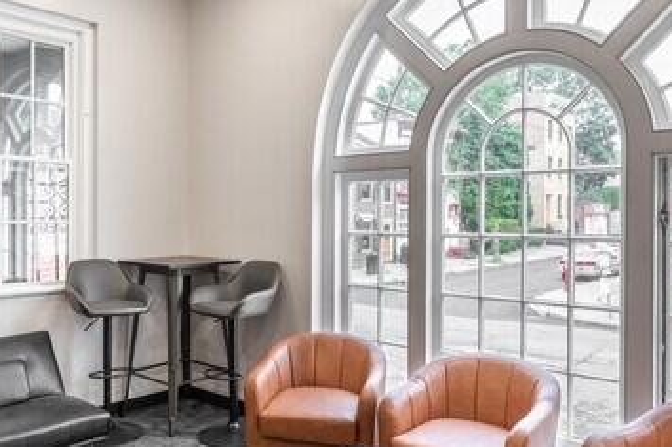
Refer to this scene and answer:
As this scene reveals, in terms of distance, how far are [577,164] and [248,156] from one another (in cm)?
218

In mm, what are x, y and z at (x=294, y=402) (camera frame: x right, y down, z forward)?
(-234, 969, 3418)

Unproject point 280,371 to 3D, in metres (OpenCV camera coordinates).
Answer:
(-0.33, 0.86, 3.64)

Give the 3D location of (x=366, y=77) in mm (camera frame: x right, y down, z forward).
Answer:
(182, -929, 4056)

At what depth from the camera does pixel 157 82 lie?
184 inches

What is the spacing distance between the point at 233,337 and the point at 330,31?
210 centimetres

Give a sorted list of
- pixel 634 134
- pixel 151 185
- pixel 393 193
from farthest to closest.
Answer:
pixel 151 185 > pixel 393 193 > pixel 634 134

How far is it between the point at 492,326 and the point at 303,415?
1.13 meters

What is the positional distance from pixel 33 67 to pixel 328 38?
1956 millimetres

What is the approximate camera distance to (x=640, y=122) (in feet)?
9.91

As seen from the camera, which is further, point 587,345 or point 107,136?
point 107,136

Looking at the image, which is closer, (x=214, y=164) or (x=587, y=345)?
(x=587, y=345)

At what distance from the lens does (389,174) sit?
3.88m

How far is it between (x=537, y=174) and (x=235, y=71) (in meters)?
2.29

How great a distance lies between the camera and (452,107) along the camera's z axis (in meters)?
3.65

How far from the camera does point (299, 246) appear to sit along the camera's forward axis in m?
4.19

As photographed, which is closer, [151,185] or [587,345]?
[587,345]

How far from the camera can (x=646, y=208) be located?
3.00 metres

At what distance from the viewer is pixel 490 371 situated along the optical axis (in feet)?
10.6

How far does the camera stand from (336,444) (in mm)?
3176

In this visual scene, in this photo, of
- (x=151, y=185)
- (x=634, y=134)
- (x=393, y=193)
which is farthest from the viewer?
(x=151, y=185)

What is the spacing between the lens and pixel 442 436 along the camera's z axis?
2950 millimetres

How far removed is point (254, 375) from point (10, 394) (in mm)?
1380
